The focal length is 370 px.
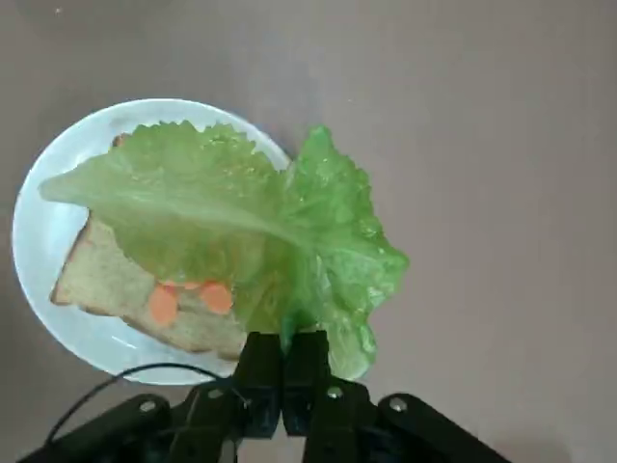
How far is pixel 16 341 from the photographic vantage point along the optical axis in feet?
0.815

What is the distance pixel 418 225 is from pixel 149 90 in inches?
8.07

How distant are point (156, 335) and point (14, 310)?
9.8 centimetres

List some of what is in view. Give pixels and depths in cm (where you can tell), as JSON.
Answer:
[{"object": "lettuce leaf", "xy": [202, 213]}, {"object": "white plate", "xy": [33, 231], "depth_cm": 22.2}]

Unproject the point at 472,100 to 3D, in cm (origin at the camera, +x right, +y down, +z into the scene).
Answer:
(11.6, -9.7, 26.7)

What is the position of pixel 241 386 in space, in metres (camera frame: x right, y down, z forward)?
(-0.020, 0.044, 0.107)

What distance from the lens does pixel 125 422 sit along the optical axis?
91 mm

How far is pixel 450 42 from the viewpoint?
0.843ft

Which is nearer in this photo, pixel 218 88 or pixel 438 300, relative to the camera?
pixel 218 88

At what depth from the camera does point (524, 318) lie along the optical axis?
0.305 metres

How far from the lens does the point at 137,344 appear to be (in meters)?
0.252

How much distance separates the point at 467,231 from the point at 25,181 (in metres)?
0.293

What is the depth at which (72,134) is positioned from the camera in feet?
0.697

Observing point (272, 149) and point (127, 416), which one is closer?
point (127, 416)

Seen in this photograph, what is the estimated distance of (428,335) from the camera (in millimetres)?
294

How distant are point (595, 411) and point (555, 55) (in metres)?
0.307

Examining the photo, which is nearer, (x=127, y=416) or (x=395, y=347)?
(x=127, y=416)

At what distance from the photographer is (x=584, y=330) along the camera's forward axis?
31.6 cm
